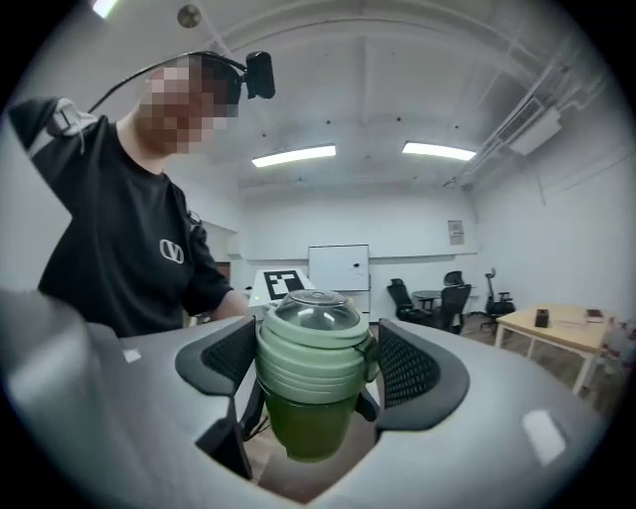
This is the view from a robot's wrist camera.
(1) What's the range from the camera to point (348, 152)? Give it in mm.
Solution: Somewhere near 2514 millimetres.
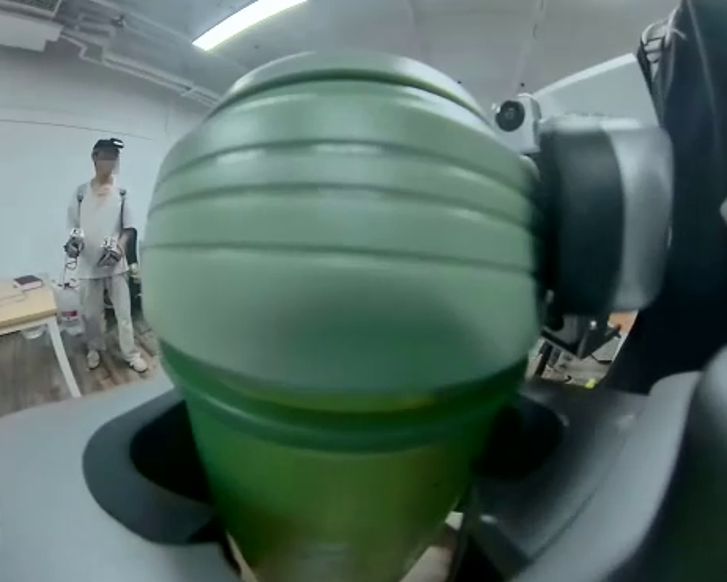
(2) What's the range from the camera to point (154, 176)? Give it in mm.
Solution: Somewhere near 2139 millimetres.
